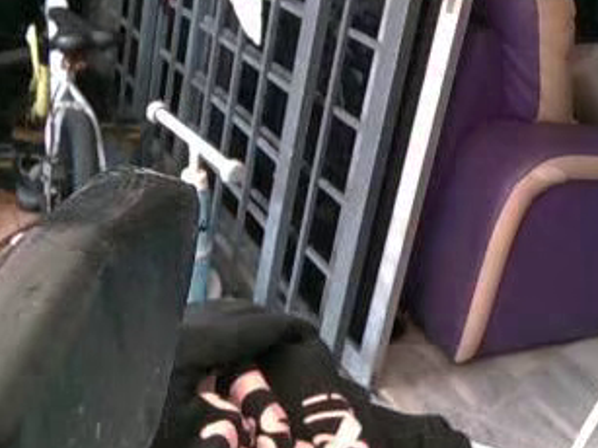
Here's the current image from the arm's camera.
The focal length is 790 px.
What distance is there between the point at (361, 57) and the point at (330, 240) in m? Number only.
0.33
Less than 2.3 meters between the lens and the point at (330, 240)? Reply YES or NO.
YES
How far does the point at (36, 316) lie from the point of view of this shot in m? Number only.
0.07
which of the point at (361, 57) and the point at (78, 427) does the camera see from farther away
point at (361, 57)
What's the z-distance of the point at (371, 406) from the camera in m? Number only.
0.45
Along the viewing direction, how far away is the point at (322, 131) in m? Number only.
1.38
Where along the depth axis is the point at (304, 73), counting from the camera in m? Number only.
1.35
